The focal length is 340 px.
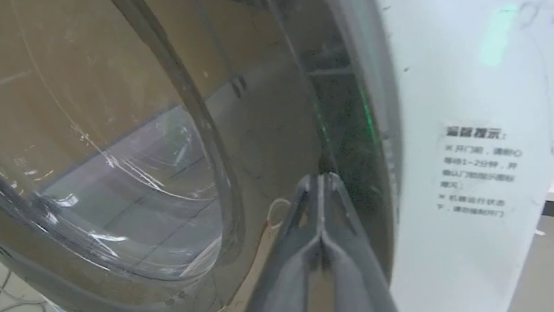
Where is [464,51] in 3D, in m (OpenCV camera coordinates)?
(0.066, -0.037, 0.112)

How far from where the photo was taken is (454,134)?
126 mm

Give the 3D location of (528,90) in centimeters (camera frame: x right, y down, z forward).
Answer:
(9.0, -2.4, 11.1)

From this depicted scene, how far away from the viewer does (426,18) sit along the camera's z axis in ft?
0.361

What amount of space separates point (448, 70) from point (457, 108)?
1.5 centimetres

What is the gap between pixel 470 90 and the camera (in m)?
0.117

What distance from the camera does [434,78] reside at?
0.119m

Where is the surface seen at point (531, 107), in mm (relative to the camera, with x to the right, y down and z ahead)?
(94, -18, 113)

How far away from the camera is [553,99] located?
109 mm

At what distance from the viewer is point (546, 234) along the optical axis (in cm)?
63.5

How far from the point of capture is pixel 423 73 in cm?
11.8

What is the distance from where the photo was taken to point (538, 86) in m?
0.109

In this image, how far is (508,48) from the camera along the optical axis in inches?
4.23
